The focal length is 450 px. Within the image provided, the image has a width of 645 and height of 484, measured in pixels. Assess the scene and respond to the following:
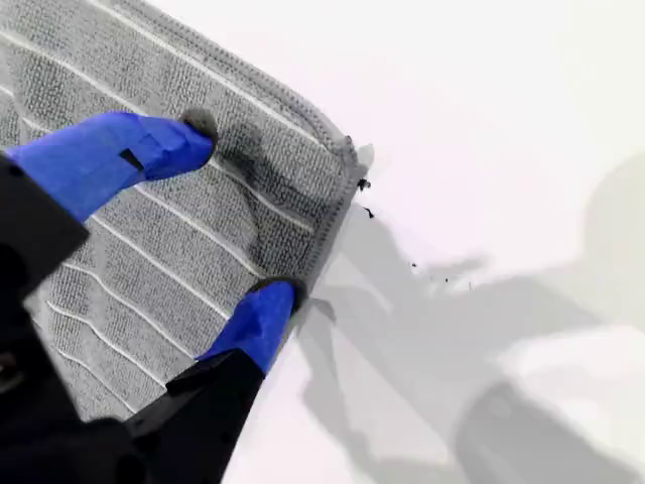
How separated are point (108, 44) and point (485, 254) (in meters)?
0.14

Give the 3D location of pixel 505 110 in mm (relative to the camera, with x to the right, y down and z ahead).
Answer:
(46, -33, 115)

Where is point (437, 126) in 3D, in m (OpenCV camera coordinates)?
(0.031, -0.031, 0.124)

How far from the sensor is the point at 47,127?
6.30 inches

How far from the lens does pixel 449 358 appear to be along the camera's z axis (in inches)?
5.45

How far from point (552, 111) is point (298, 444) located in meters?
0.14

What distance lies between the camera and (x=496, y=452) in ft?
0.46

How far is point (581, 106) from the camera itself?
0.11 meters

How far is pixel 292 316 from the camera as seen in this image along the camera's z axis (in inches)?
6.31

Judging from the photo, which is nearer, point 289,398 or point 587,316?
point 587,316

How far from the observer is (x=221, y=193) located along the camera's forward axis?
6.05 inches

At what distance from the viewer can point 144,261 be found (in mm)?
174

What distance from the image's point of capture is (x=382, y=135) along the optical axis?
13.1cm

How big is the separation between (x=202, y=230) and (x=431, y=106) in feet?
0.29

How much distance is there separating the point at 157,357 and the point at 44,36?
0.409 feet

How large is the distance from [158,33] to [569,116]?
4.86 inches

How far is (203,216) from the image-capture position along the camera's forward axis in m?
0.16

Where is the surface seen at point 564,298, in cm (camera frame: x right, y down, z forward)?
(6.4, 1.5, 12.1)

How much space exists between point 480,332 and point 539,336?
0.61 inches

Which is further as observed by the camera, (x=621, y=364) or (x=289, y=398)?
(x=289, y=398)

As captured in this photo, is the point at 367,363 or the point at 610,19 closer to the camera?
the point at 610,19
